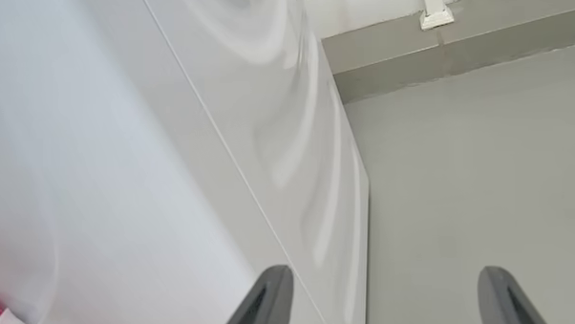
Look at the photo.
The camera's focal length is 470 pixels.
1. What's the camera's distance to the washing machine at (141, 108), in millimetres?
262 millimetres.
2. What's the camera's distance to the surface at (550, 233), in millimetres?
585 millimetres.
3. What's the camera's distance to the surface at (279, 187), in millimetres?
407 millimetres.
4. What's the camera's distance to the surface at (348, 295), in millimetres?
523 millimetres.
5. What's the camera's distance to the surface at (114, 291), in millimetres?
347 millimetres.
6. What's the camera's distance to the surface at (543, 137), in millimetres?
764 millimetres.
